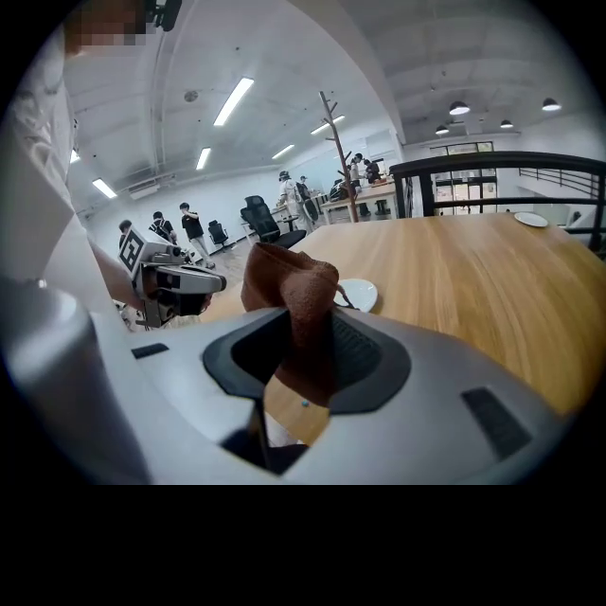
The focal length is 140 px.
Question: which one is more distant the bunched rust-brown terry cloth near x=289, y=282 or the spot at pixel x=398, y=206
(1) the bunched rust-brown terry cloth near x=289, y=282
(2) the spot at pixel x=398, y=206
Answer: (2)

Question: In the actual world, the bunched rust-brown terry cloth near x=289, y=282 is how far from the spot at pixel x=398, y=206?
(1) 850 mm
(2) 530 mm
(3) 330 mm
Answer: (1)

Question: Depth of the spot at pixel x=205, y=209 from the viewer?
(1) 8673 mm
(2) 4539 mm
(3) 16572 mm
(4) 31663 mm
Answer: (2)

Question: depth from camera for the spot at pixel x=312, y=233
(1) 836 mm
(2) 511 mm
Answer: (1)

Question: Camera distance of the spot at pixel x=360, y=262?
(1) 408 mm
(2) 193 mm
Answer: (1)

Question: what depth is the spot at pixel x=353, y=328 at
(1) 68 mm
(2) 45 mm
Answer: (1)

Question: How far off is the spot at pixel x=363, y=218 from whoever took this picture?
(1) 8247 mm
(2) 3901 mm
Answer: (2)

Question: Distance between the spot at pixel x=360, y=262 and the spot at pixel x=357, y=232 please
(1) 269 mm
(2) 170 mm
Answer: (1)

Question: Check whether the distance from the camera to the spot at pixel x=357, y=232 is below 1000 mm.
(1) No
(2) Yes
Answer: (2)

